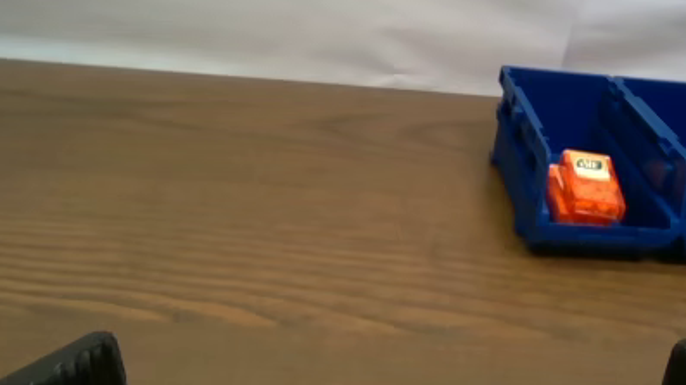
### what depth is pixel (23, 33) at
I need it in centimetres. A rough figure will do. Answer in a sentence.
Judging by eye, pixel (23, 33) is 61 cm from the camera.

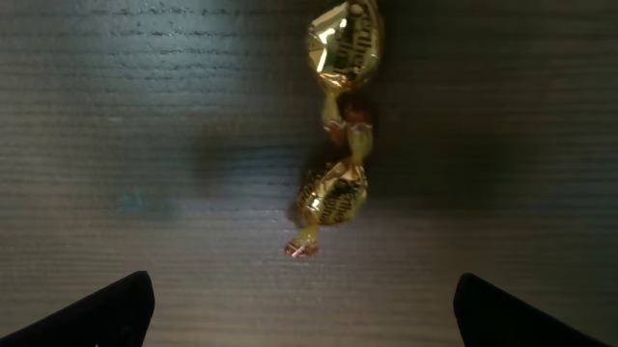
### what depth is pixel (118, 200) at
I need it in centimetres. A rough figure will do. Answer in a sentence.
Judging by eye, pixel (118, 200) is 12 cm from the camera.

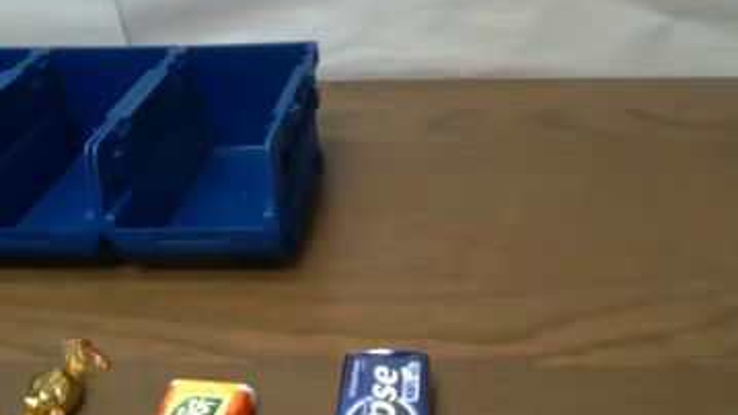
### what depth is pixel (171, 72) at
I need it in centimetres. A rough figure will do. Answer in a sentence.
Judging by eye, pixel (171, 72) is 46 cm from the camera.

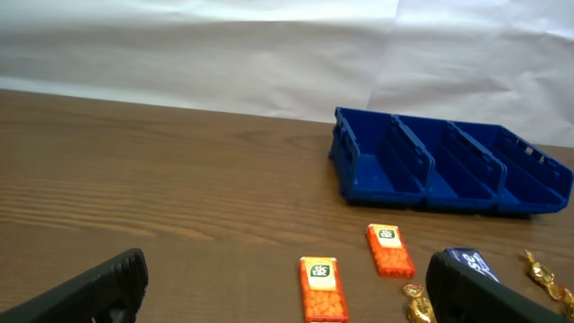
### what depth is pixel (298, 118) at
I need it in centimetres. A rough figure will do. Answer in a sentence.
Judging by eye, pixel (298, 118) is 62 cm from the camera.

